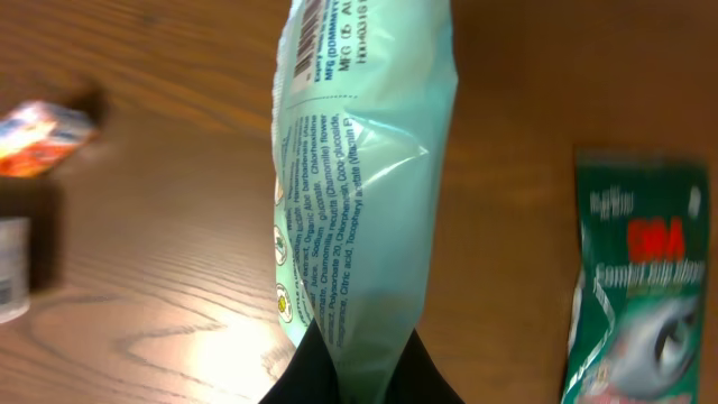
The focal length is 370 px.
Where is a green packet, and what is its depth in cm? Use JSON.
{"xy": [644, 214], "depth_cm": 33.8}
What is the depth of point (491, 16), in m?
0.34
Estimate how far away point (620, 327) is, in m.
0.33
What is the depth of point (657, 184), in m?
0.34
